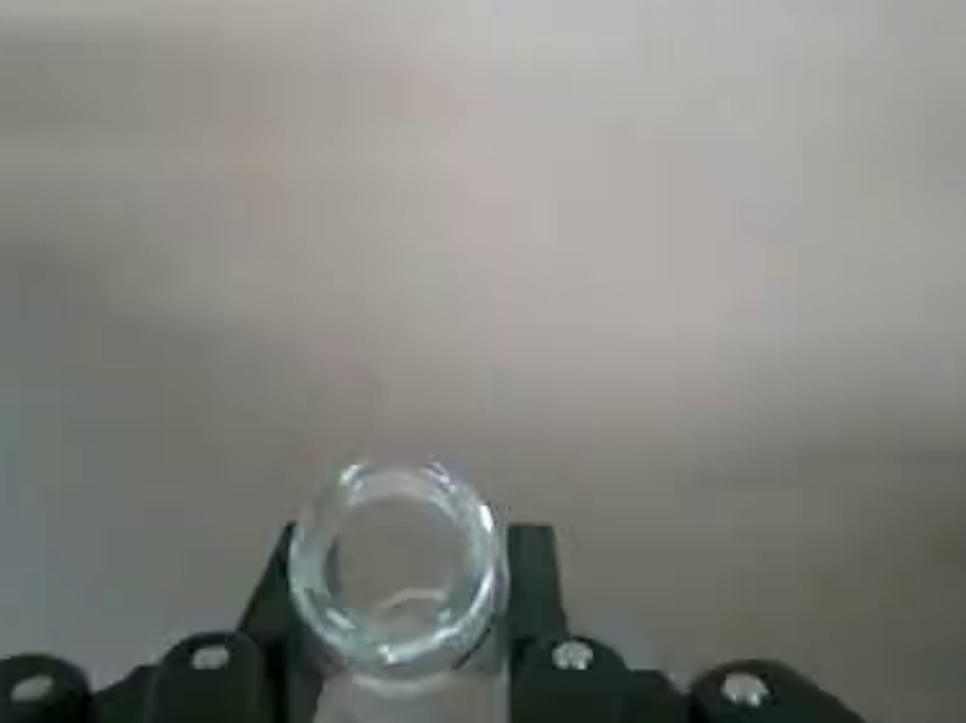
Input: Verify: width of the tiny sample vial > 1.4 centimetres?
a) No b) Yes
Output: b
